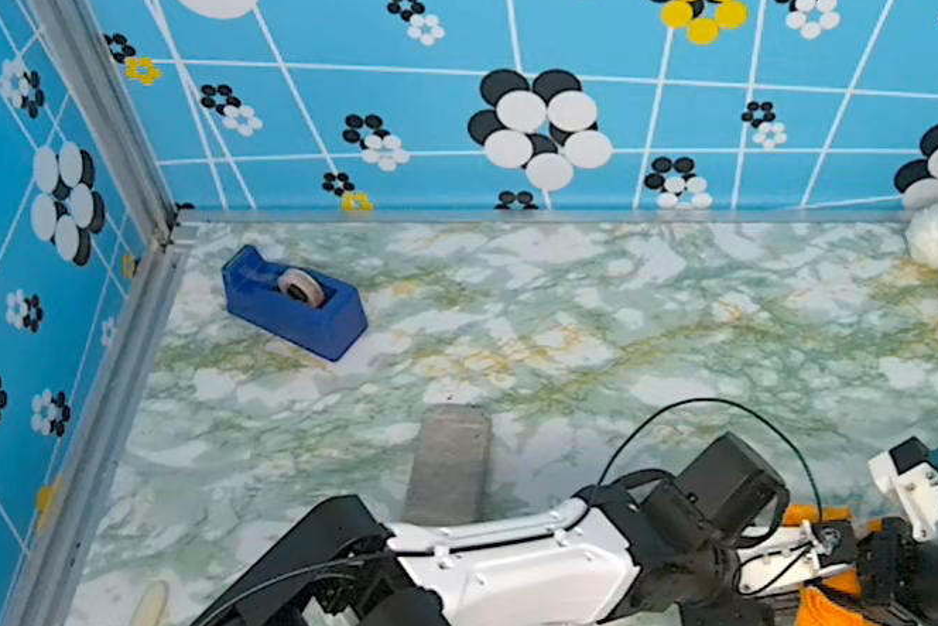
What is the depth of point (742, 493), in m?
0.72
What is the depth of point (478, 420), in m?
1.02
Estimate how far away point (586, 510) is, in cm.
65.3
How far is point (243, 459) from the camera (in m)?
1.02
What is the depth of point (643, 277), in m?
1.17
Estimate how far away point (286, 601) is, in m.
0.50
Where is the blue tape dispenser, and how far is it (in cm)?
(324, 318), 105.6 cm
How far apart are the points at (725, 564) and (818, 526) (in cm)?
7.4
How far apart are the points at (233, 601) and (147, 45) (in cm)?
76.6
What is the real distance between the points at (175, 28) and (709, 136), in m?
0.58
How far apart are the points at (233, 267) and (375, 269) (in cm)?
15.5
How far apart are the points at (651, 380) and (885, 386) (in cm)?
24.0
